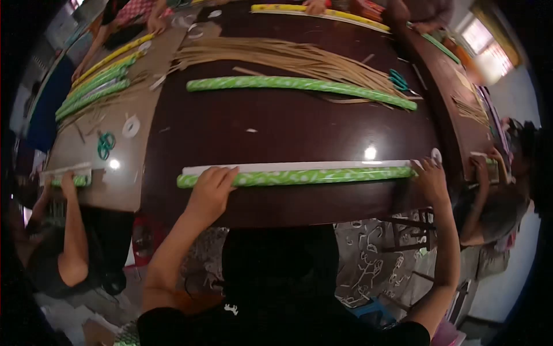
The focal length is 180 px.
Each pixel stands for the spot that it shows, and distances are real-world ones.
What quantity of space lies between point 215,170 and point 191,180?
63 mm

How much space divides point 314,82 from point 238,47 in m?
0.256

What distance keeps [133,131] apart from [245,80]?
1.128 feet

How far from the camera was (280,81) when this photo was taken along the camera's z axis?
39.2 centimetres

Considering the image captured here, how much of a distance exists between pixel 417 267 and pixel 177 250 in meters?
1.817

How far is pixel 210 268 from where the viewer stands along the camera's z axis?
949 mm

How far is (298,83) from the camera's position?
39.9cm

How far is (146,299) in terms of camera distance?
0.206 m

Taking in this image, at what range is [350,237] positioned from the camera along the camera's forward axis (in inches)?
42.96

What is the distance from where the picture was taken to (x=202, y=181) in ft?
1.018

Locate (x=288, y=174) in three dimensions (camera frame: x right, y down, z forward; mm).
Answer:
(24, 2, 346)

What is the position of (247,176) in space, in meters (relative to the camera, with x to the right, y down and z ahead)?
(-0.054, 0.005, 0.337)

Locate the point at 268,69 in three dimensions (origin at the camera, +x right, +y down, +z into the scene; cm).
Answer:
(-2.6, -34.9, 51.8)

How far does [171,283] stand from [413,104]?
809mm

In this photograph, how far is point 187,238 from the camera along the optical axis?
0.916 feet

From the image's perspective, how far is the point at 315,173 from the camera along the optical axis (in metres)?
0.352

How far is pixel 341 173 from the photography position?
352mm
